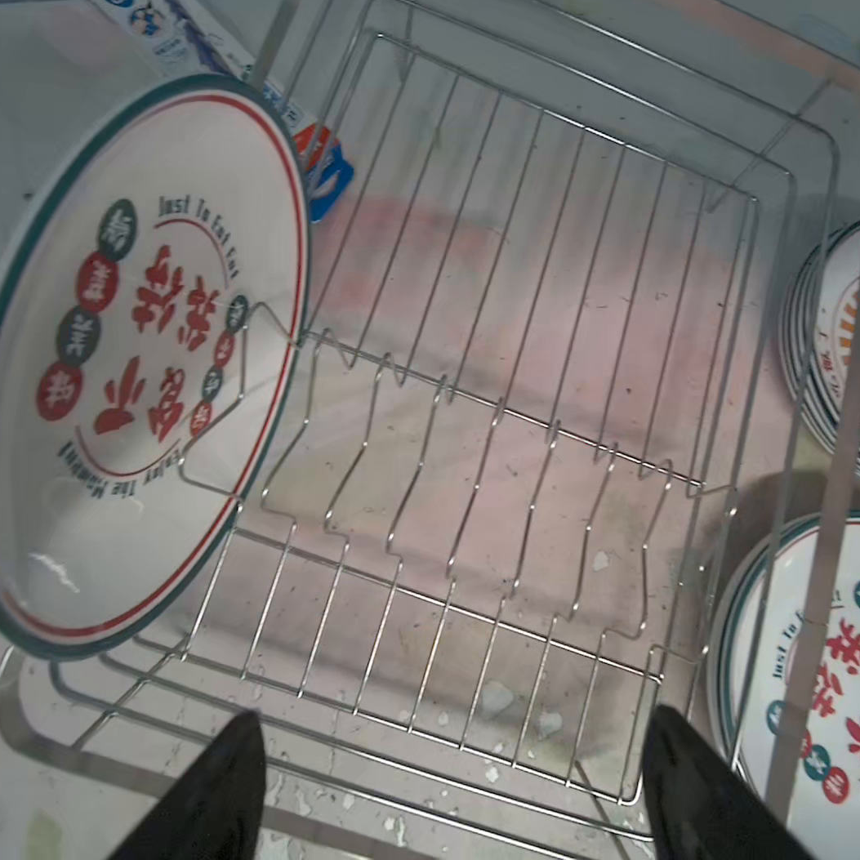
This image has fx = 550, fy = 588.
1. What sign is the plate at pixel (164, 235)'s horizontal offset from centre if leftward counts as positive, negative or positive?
positive
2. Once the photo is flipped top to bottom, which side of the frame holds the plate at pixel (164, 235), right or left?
left
